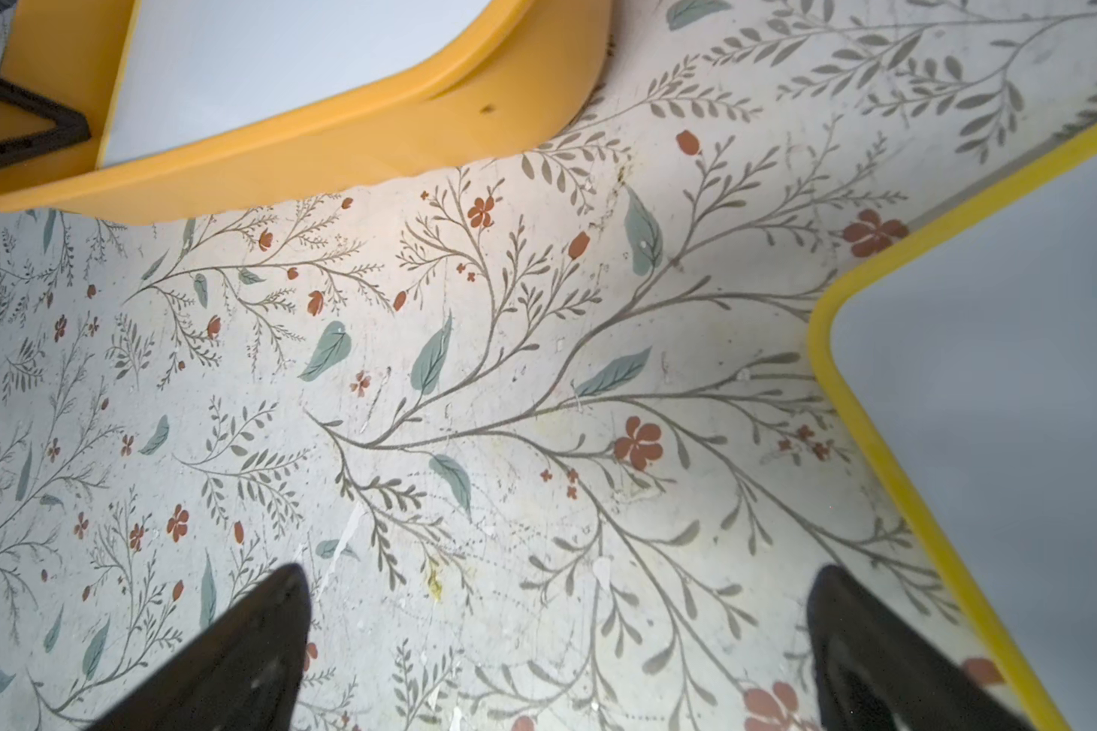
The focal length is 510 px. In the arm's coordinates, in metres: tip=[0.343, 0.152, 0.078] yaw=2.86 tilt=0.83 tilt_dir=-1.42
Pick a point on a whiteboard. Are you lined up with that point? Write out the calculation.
Whiteboard: at (1075, 364)
Where the gripper would land if it went straight down: (661, 544)
Gap right in the picture: about 0.105 m
Gap up in the picture: about 0.045 m
Picture right, in the arm's axes = (cos(yaw), sin(yaw)) = (cos(2.86), sin(2.86)) = (-0.961, 0.278)
Picture up, in the arm's axes = (-sin(yaw), cos(yaw)) = (-0.278, -0.961)
Move = gap right * picture right + gap up * picture up = 0.105 * (-0.961, 0.278) + 0.045 * (-0.278, -0.961) = (-0.113, -0.014) m
Goal = tip + move = (0.343, 0.152) + (-0.113, -0.014) = (0.230, 0.138) m
Length of the move = sqrt((-0.113)^2 + (-0.014)^2) = 0.114 m
Lined up (within 0.02 m)? 0.114 >= 0.02, so no
